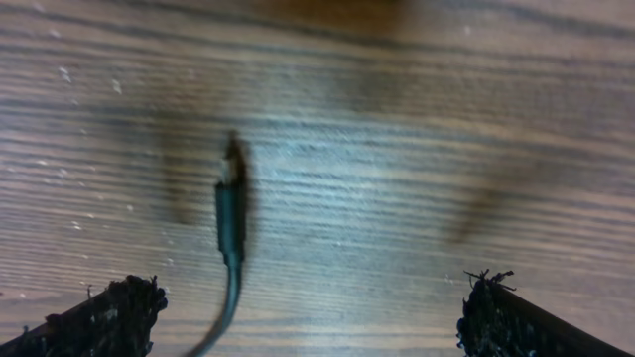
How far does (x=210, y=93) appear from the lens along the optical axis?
84 mm

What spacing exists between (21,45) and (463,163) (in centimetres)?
12.0

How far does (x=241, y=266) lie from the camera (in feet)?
0.404

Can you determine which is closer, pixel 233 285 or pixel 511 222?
pixel 511 222

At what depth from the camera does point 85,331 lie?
0.066 m

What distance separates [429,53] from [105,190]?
10.6cm

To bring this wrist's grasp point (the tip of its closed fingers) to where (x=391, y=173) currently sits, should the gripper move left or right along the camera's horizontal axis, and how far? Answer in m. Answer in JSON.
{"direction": "right", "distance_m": 0.023}

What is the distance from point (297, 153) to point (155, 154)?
1.68 inches

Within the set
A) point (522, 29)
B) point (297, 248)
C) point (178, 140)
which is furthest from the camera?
point (297, 248)

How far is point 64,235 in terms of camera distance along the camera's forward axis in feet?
0.389

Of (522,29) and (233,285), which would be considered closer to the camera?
(522,29)

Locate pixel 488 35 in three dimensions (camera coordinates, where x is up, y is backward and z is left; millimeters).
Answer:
(32, -73, -40)

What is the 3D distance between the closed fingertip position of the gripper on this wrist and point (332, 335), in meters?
0.069

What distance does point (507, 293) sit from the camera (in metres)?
0.081

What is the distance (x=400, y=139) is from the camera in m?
0.090

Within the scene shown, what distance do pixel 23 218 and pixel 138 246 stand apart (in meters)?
0.040

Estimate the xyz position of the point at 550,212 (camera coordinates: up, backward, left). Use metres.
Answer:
(-0.011, -0.102, -0.075)

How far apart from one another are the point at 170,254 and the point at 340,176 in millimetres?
73

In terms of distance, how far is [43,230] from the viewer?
117 mm

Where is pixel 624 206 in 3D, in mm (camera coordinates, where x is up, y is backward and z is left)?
(-9, -99, -96)

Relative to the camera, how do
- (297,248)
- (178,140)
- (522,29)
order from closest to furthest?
(522,29)
(178,140)
(297,248)

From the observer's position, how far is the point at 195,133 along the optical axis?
3.59 inches

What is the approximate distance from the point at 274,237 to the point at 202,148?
1.58 inches

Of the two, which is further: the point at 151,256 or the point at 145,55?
the point at 151,256

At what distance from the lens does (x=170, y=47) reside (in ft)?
0.256

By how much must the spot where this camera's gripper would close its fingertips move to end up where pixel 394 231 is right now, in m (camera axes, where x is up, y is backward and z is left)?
(0.016, -0.015, -0.027)

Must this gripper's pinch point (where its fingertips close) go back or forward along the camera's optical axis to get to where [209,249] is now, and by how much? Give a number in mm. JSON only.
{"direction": "forward", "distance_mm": 24}
